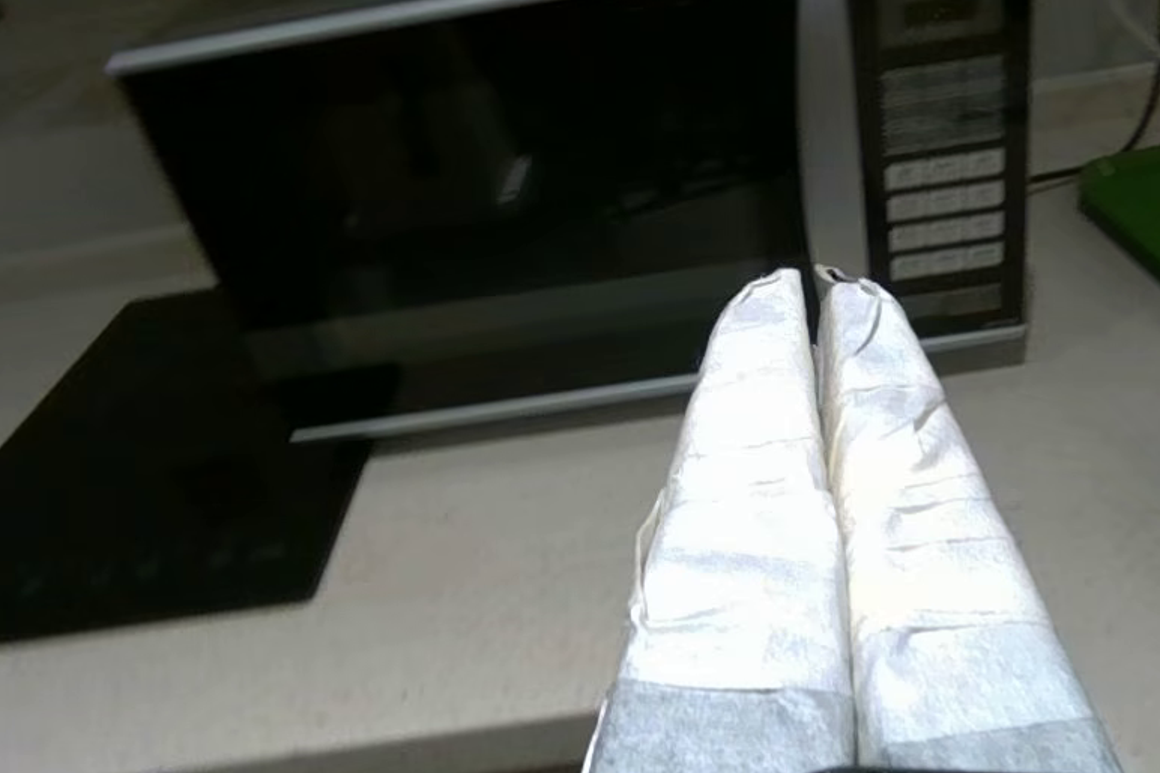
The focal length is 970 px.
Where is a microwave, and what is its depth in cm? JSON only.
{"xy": [549, 106], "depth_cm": 51.3}
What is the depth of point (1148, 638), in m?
0.449
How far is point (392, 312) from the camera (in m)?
0.581
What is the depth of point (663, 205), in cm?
55.1
